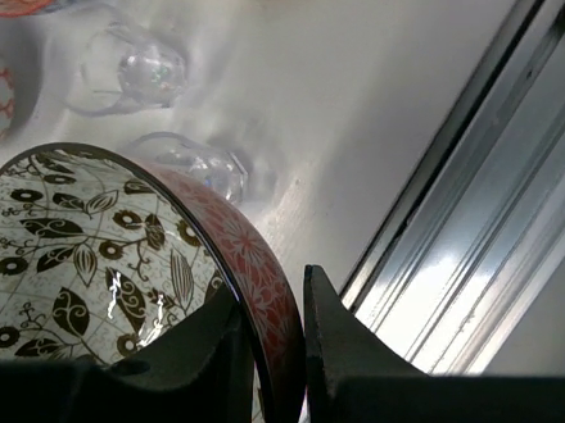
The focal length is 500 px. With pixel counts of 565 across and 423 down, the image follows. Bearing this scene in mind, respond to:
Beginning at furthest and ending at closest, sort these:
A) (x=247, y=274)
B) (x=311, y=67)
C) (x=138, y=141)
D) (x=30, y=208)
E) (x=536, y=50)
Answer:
(x=138, y=141), (x=311, y=67), (x=536, y=50), (x=30, y=208), (x=247, y=274)

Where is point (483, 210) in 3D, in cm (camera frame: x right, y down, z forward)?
(12.2, 0.0, 30.0)

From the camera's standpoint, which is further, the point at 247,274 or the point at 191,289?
the point at 191,289

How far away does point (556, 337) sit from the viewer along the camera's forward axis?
0.295 metres

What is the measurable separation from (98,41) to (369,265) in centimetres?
24.9

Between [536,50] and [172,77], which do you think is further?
[172,77]

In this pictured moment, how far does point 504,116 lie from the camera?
0.291 metres

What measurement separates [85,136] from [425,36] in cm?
25.0

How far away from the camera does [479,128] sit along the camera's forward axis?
29.6 cm

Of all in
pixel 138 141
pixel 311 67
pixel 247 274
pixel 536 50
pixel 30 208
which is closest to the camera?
pixel 247 274

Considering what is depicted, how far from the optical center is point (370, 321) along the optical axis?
32.9cm

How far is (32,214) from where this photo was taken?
0.159 metres

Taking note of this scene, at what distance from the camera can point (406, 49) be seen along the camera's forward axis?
304mm

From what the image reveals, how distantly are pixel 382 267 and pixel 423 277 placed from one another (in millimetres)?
27

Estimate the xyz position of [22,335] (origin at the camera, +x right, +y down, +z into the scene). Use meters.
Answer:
(-0.085, 0.041, 0.167)

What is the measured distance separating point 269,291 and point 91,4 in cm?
32.7

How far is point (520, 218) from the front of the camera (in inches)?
11.58

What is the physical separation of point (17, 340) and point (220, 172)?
0.199 m

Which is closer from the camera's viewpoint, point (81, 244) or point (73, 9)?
point (81, 244)

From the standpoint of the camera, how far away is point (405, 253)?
318mm

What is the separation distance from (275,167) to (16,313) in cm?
20.0

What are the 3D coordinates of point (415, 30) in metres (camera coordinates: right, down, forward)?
(0.081, -0.110, 0.301)

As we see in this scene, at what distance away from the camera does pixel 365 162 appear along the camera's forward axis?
31.9 centimetres
